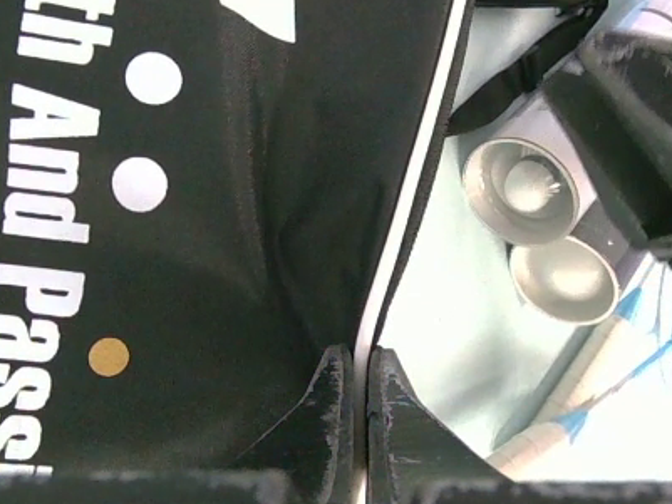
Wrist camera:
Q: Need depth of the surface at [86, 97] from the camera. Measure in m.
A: 0.162
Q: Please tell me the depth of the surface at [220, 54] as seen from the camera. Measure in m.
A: 0.168
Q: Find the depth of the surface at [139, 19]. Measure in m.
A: 0.166
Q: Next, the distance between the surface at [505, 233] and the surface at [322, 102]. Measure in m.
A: 0.219
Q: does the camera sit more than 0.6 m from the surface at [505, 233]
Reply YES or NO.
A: NO
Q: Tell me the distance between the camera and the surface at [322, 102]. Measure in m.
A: 0.165
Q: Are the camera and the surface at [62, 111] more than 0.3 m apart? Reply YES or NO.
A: NO
